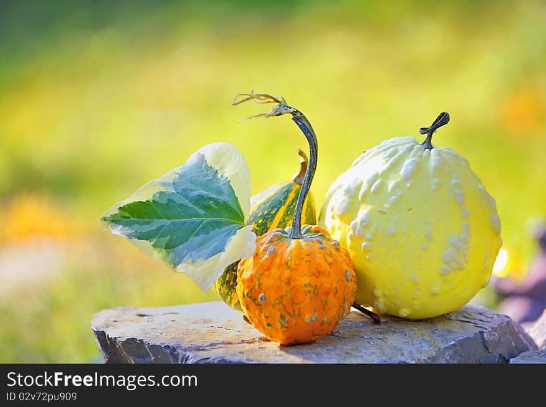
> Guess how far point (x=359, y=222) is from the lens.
0.651 meters
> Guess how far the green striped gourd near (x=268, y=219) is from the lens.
0.690 meters
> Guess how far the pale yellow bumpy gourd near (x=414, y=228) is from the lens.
0.641 meters
